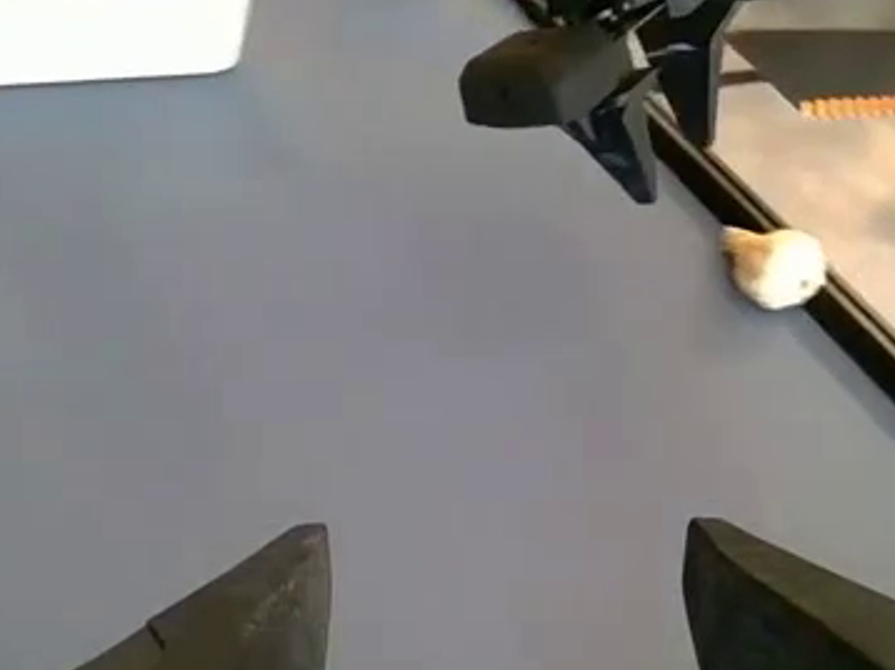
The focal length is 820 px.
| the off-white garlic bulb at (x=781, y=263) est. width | 49 millimetres |
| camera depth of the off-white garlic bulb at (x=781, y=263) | 443 millimetres |
